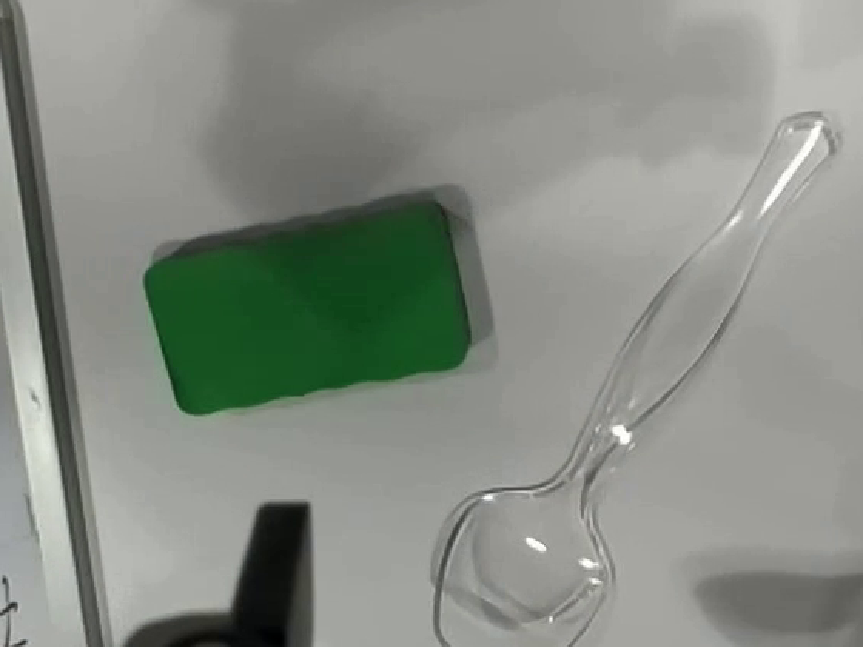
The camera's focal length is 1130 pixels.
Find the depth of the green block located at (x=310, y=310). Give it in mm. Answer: 377 millimeters
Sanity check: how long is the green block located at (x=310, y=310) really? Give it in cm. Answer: 11.3 centimeters
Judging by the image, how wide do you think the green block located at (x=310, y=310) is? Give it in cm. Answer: 5.9 centimeters
